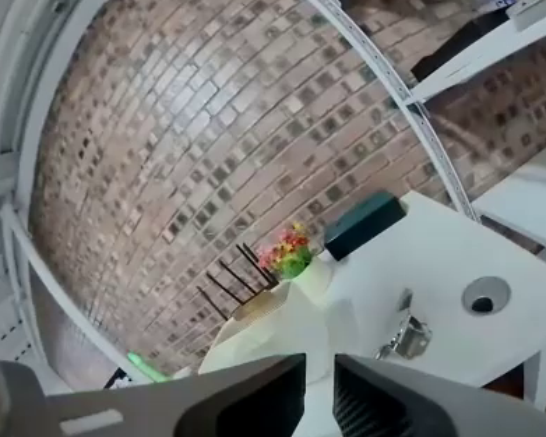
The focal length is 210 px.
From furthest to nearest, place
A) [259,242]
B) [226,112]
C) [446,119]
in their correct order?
1. [259,242]
2. [226,112]
3. [446,119]

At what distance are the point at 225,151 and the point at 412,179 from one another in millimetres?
630

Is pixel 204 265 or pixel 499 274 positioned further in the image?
pixel 204 265

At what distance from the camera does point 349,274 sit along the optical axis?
464mm

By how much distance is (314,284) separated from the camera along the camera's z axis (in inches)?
19.37

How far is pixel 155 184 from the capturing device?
2.806ft

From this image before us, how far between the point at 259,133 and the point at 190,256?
0.570 metres

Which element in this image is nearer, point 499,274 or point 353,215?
point 499,274

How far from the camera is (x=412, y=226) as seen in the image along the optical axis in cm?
41.8

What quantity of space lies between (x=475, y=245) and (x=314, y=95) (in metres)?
0.594

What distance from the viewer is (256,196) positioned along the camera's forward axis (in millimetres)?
753

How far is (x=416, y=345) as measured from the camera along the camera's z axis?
0.187 meters

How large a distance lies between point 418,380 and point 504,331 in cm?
19.2

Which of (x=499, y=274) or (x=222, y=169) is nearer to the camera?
(x=499, y=274)

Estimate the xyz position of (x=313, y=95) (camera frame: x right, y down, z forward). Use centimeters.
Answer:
(10.8, -38.1, 61.3)

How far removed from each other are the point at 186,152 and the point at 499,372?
37.50 inches

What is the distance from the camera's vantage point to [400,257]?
0.364m

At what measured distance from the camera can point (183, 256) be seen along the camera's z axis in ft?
3.003

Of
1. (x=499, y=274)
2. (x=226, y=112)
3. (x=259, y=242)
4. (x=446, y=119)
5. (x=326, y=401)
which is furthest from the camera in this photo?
(x=259, y=242)

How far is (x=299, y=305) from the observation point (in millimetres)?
315

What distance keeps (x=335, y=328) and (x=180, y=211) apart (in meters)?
0.743

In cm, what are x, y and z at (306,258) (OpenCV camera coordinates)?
(8.1, 9.9, 50.6)

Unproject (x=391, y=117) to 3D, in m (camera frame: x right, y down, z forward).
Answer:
(0.342, -0.323, 0.560)
